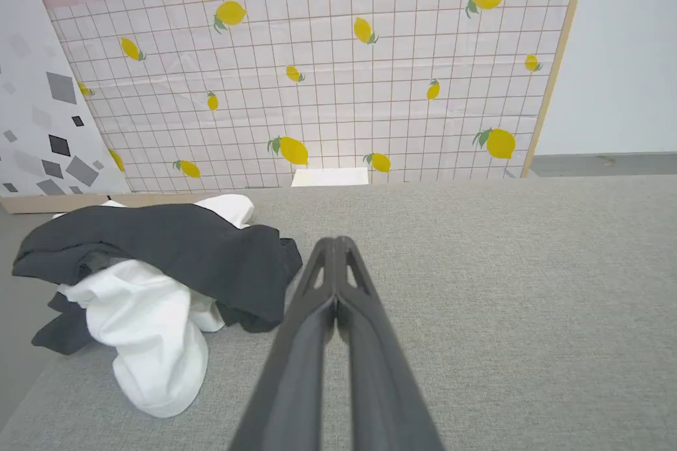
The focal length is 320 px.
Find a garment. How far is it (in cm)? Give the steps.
Location: (160, 288)
Opposite edges: (117, 263), (198, 392)
Size in the image = √((198 - 117)² + (392 - 263)²) = 152 px
Real size ≈ 11.0 cm
Depth = focal length × real size / size in the image = 320 × 11.0 / 152 = 23.2 cm
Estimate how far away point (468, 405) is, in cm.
21.0
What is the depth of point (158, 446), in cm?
21.3
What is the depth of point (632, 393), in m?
0.203
